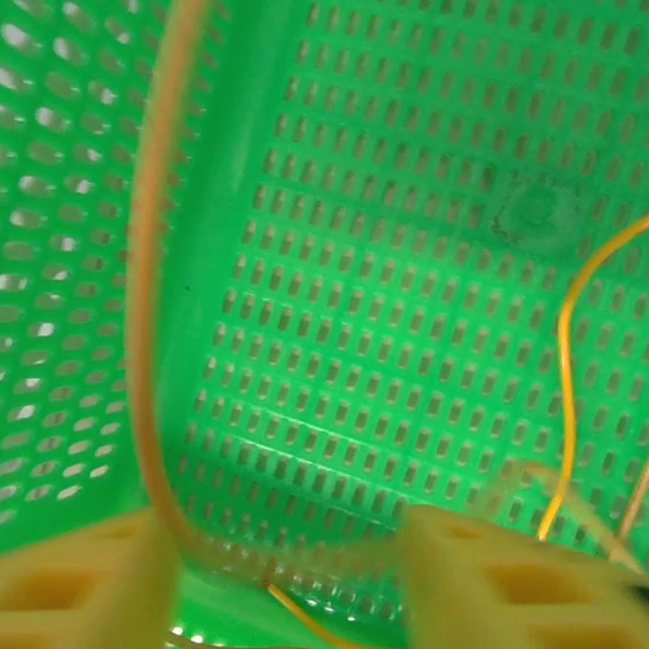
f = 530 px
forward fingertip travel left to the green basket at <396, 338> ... 0.08m
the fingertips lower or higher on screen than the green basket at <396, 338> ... lower
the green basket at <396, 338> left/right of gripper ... right
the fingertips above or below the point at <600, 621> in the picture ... above
